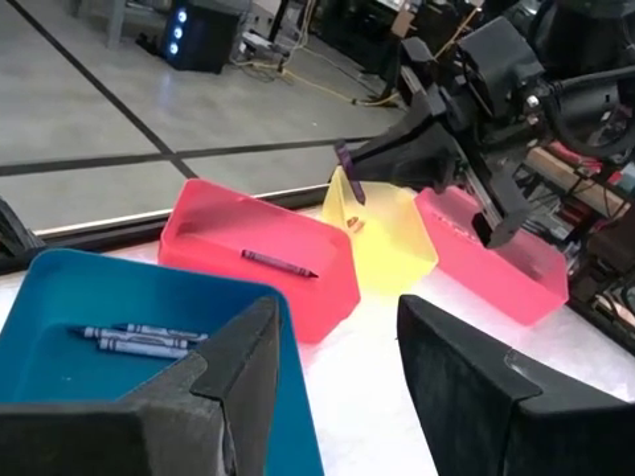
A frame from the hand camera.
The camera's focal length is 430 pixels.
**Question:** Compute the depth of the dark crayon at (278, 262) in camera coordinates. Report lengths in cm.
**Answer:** 47.9cm.

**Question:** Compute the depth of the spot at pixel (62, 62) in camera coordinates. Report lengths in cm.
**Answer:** 217.4cm.

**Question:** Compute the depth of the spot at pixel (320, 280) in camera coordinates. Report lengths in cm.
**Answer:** 48.7cm.

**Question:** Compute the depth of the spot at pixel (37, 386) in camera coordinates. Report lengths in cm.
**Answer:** 27.0cm.

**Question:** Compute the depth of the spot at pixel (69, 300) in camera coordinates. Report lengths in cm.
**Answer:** 30.4cm.

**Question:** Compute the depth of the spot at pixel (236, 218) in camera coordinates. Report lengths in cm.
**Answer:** 45.9cm.

